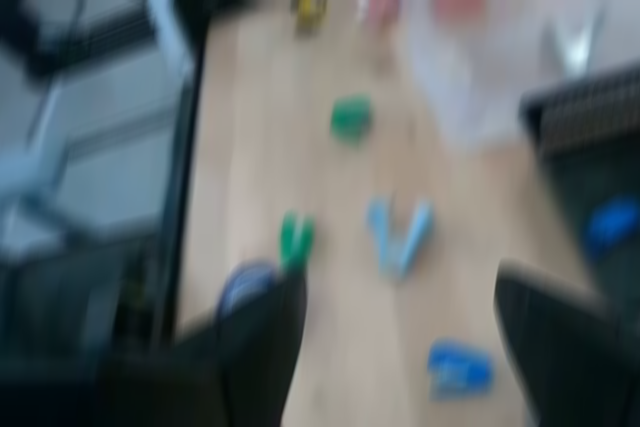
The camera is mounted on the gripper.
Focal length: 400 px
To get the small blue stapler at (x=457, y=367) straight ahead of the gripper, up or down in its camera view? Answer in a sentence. Shift down, then it points at the small blue stapler at (x=457, y=367).
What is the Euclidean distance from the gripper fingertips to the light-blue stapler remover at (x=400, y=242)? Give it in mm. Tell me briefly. 183 millimetres.
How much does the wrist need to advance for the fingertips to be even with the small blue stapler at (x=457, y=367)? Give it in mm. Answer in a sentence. That'd be 98 millimetres.
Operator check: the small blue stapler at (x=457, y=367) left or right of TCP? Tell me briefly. From what I can see, right.
